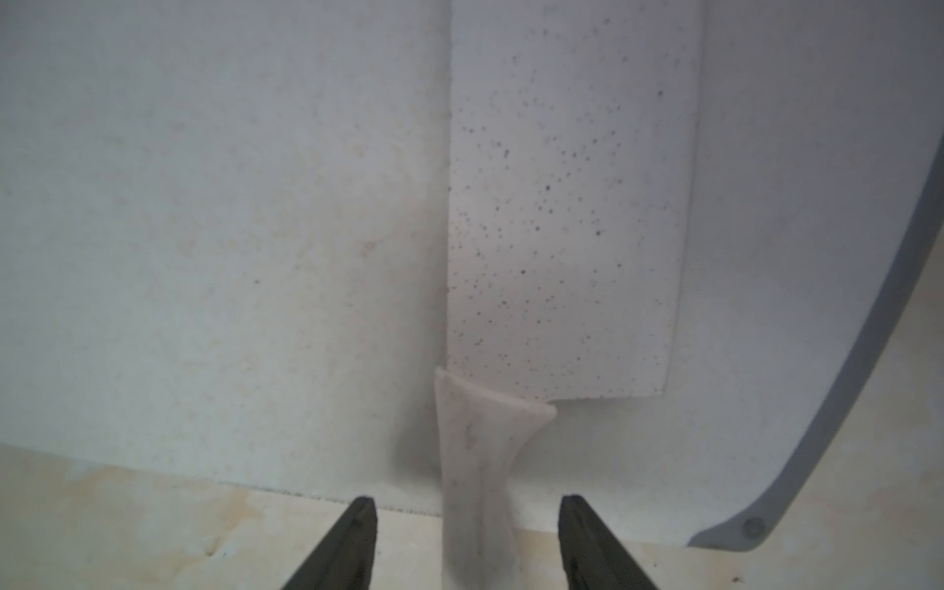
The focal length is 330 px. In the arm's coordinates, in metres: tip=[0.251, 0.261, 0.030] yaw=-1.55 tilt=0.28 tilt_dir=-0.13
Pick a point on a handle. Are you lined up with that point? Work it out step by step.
Handle: at (478, 460)
Where the gripper would land: (467, 475)
Offset right in the image ≈ 0.003 m
Offset up in the image ≈ 0.005 m
Image right, in the arm's axes = (cos(yaw), sin(yaw)) = (cos(-1.55), sin(-1.55)) = (0.021, -1.000)
Image up, in the arm's axes = (-sin(yaw), cos(yaw)) = (1.000, 0.021)
Move = offset right · image right + offset up · image up = 0.003 · (0.021, -1.000) + 0.005 · (1.000, 0.021) = (0.005, -0.003) m
Target = tip + move = (0.251, 0.261) + (0.005, -0.003) = (0.256, 0.258) m
Length of the move = √(0.005² + (-0.003)²) = 0.006 m
Lined up (within 0.02 m)? 0.006 < 0.02, so yes
